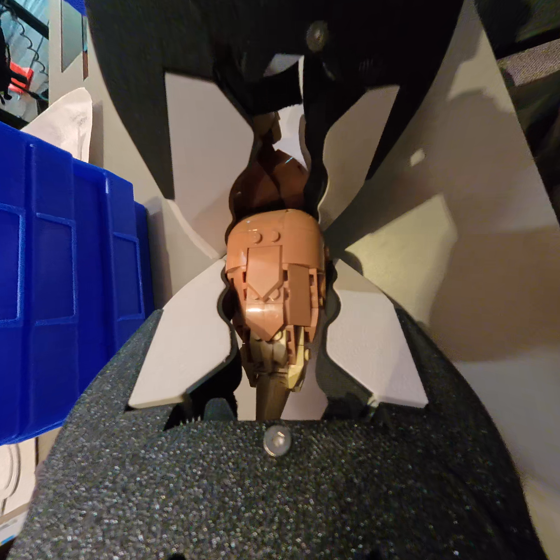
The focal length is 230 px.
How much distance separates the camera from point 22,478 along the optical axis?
330 millimetres

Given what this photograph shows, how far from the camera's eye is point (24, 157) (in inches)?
6.54

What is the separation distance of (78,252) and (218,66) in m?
0.188

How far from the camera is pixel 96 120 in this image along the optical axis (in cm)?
33.7

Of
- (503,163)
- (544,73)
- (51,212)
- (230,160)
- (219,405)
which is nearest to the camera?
(219,405)

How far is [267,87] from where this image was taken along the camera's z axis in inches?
3.91

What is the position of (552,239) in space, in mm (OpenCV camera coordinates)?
(140, -21, 121)

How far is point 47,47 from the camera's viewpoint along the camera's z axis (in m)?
2.592

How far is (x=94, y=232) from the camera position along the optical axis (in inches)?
7.99

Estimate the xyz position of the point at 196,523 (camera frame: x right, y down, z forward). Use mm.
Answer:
(-14, 41, 39)

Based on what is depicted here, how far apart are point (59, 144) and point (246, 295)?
0.457m

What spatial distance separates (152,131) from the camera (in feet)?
0.227

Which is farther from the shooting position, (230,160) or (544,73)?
(544,73)

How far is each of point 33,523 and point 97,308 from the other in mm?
181

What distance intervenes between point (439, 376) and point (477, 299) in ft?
0.309

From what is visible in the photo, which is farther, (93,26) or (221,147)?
(221,147)

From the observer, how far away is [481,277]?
0.433 feet

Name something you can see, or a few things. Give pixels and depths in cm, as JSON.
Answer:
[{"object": "bag", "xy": [66, 121], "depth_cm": 33.7}, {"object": "blue plastic bin", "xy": [60, 272], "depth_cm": 16.7}]
